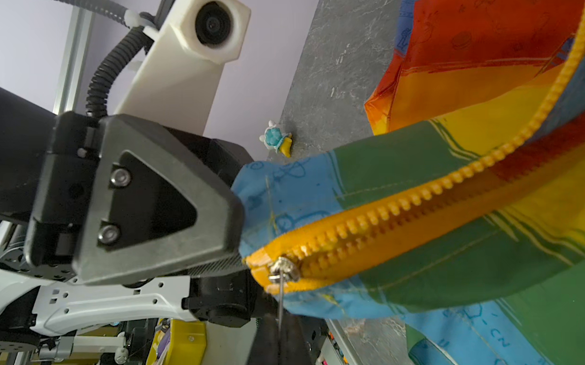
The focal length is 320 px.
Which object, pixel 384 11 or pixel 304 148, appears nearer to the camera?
pixel 384 11

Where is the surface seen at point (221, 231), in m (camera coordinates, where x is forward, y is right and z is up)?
(0.109, -0.024, -0.015)

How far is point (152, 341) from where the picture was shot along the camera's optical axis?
87 millimetres

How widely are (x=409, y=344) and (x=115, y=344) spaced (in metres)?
1.215

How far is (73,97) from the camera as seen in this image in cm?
52.3

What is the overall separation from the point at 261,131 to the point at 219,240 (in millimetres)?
591

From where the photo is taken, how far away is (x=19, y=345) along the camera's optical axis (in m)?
0.380

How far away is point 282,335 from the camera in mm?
80

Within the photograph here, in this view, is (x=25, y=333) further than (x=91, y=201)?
Yes

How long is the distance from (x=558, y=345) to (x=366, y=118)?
0.278 m

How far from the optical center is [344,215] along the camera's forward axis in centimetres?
10.4

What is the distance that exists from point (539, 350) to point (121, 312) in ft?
1.263

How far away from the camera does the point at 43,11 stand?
1.578 ft

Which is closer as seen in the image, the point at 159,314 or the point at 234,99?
the point at 159,314

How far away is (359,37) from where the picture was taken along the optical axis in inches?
17.60

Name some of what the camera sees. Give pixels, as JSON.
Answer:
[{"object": "slider", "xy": [284, 268]}, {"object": "zipper", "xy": [408, 202]}]

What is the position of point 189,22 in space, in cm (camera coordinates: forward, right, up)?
(14.2, -4.9, 7.1)

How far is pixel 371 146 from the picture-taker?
0.426 feet
